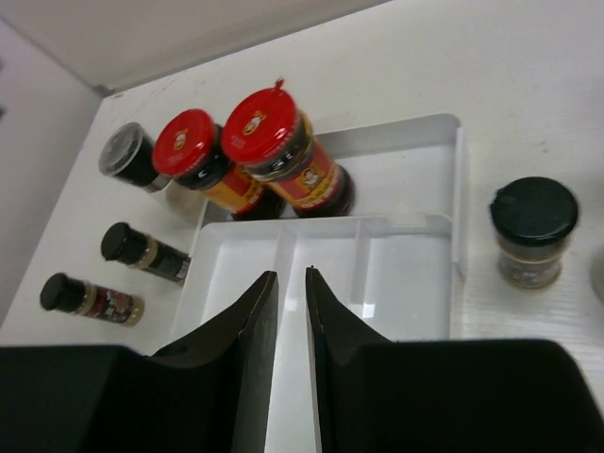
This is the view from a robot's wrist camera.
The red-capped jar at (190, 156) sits 7.7in from the gripper's fingertips.
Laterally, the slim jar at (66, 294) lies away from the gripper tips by 9.4in left.
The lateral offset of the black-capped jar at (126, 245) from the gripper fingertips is 6.5in left.
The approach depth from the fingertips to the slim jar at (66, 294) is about 4.5in.
